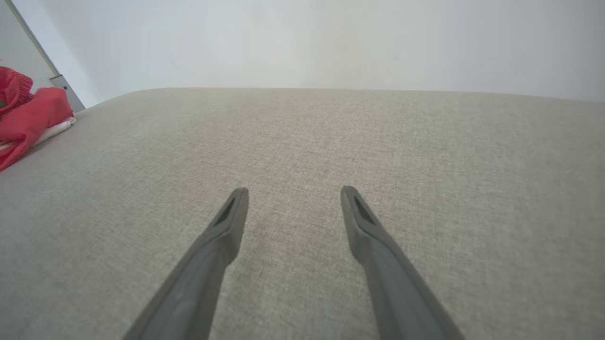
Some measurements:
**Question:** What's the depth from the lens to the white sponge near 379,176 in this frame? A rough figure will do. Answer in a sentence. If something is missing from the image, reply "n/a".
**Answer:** n/a

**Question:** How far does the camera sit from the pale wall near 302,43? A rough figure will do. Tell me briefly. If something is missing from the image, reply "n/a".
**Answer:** 47 cm, roughly.

